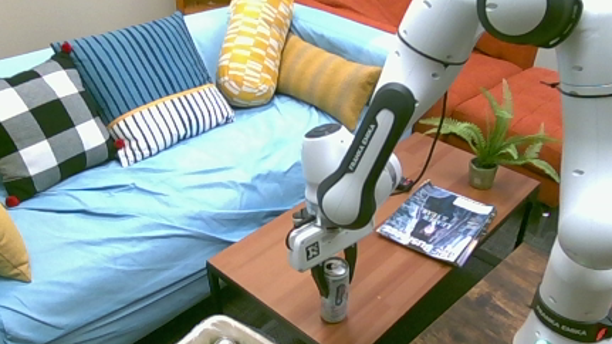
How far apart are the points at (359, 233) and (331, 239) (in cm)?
7.5
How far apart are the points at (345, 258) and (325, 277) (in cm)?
7.0
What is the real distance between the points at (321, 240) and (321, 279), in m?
0.088
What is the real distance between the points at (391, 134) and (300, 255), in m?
0.318
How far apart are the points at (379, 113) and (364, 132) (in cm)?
3.9
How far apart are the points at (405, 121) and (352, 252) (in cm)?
39.5
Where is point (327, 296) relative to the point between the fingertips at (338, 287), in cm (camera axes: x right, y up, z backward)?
-2.4, -1.2, 3.1
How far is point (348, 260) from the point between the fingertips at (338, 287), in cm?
6.0
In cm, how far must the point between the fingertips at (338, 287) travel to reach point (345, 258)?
6.3
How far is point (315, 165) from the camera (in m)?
0.978
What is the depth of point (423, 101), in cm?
80.7
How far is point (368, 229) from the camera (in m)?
1.128
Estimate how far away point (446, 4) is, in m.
0.743
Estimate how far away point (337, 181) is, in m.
0.878
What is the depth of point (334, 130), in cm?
97.0
